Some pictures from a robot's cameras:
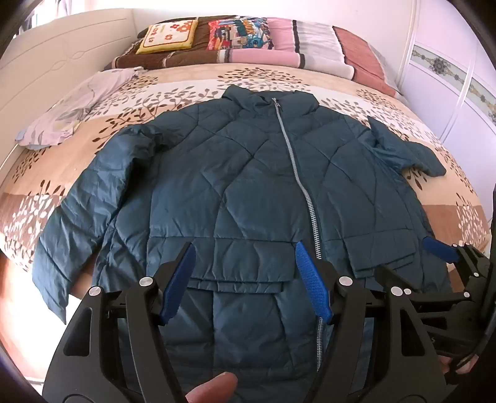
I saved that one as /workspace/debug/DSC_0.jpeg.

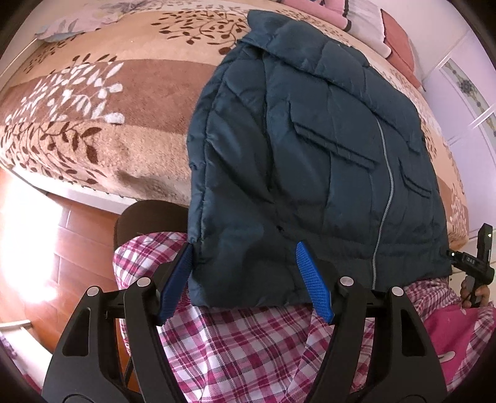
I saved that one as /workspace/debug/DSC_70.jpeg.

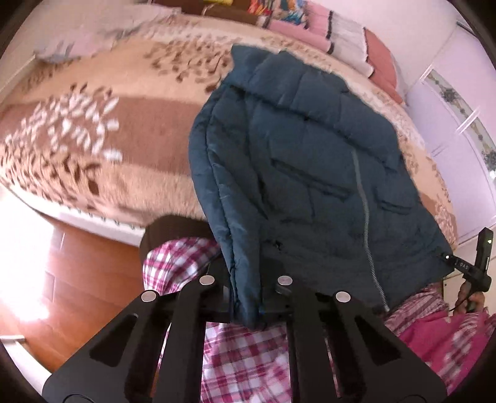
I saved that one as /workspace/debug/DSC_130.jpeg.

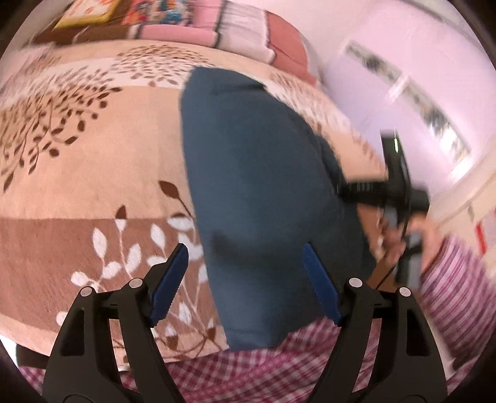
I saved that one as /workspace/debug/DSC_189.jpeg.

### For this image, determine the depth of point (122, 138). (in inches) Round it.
9

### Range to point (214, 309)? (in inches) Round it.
7

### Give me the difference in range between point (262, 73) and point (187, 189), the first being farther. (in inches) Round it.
17

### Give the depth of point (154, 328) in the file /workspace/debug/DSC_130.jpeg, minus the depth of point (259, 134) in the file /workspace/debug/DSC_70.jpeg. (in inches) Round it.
-4

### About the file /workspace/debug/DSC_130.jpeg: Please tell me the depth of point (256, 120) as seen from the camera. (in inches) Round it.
9

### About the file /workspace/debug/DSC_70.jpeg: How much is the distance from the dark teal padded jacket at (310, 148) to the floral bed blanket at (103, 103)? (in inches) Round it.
10

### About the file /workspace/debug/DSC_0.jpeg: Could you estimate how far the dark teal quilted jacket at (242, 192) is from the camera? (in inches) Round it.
9

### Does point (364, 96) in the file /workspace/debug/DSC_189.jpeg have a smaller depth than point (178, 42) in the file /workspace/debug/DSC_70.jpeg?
no

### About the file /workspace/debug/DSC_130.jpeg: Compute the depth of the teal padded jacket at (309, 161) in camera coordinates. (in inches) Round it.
9

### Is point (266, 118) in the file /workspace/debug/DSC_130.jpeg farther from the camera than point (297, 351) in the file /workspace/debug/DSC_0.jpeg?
yes

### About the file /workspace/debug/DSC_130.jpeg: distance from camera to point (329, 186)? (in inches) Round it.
9

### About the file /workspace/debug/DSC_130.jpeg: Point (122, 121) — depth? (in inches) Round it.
8

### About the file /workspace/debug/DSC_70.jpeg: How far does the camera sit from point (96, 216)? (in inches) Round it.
21

